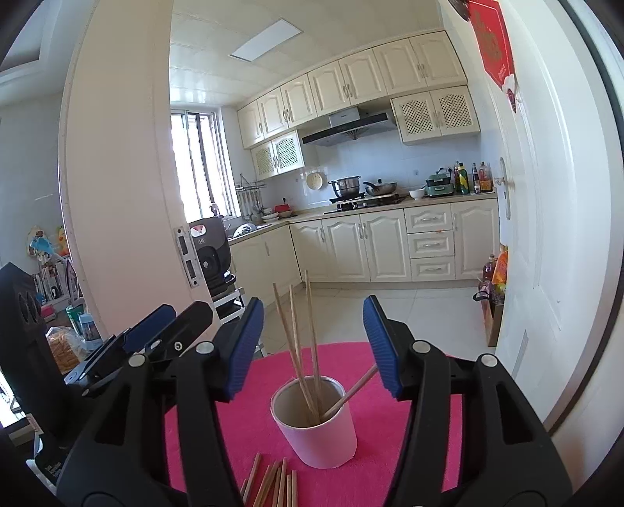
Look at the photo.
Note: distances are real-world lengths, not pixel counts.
<question>Kindly provide the distance between pixel 503,139 and pixel 246,73. Reply in plain English.</question>
<answer>My estimate is 220.6 centimeters.</answer>
<question>Is pixel 172,149 further back in the scene than pixel 329,192?</question>
<answer>Nope.</answer>
<question>Distance from pixel 329,192 to pixel 359,166? Reply in plain English.</question>
<answer>It's about 46.6 centimeters.</answer>
<question>How far away from the viewer does pixel 503,139 sit? Reply in plain English.</question>
<answer>61.3 centimeters from the camera.</answer>
<question>i need the depth for pixel 246,73
Reply in plain English.</question>
<answer>185.2 centimeters, roughly.</answer>
<question>Give me the range from the camera to pixel 359,166. Reply in plain English.</question>
<answer>That's 242.2 centimeters.</answer>
<question>farther from camera: pixel 516,211 or pixel 113,224? Reply in plain English.</question>
<answer>Pixel 516,211 is more distant.</answer>
